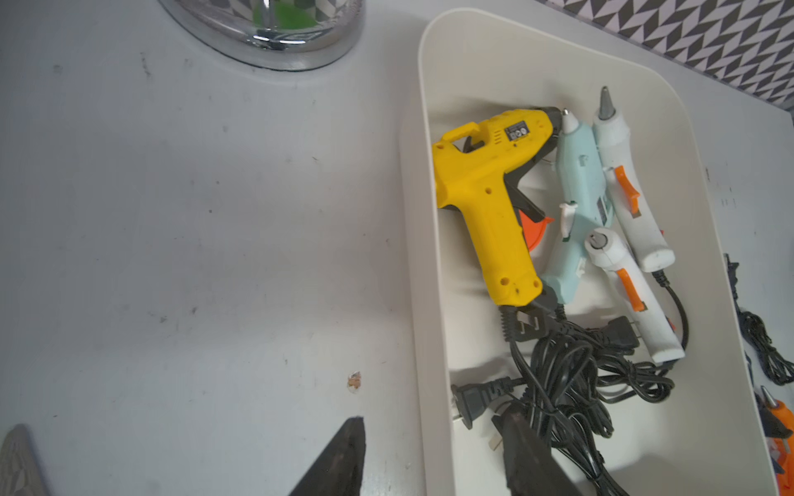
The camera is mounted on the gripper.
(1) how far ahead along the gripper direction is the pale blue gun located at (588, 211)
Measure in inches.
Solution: 6.5
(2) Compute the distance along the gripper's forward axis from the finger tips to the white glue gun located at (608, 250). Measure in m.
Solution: 0.132
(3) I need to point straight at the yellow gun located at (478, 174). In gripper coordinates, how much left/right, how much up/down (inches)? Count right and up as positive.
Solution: +1.9, +1.9
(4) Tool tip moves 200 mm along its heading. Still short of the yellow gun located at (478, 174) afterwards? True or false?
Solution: false
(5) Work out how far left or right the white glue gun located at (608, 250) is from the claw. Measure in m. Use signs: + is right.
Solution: +0.156
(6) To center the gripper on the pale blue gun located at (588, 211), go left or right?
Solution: right
